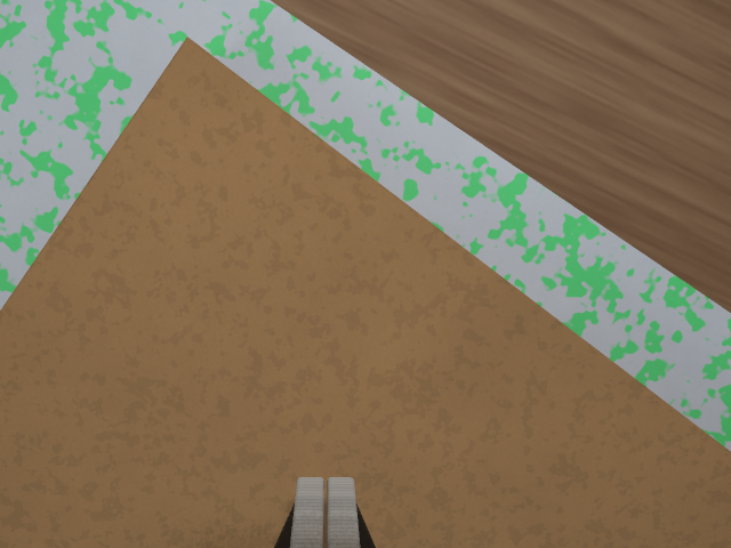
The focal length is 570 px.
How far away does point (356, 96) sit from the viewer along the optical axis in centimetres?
19.1

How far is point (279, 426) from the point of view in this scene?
17.5 centimetres

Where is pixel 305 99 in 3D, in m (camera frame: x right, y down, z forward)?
(-0.020, -0.058, 0.190)

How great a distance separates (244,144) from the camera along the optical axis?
16.4cm

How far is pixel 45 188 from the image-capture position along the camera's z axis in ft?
0.624

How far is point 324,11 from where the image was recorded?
0.618 feet

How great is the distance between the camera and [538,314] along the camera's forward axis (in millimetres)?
173

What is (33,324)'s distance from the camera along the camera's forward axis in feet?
0.551

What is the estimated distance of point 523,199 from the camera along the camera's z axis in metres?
0.197

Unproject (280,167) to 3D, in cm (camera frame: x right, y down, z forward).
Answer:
(-2.5, -3.1, 16.5)

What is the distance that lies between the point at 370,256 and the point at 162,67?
9.5cm

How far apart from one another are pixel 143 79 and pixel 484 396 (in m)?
0.151

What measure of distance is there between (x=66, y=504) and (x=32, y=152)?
116mm

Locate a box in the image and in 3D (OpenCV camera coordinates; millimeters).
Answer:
[289, 363], at (-23, 27, 172)

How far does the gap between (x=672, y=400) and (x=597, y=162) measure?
87 millimetres
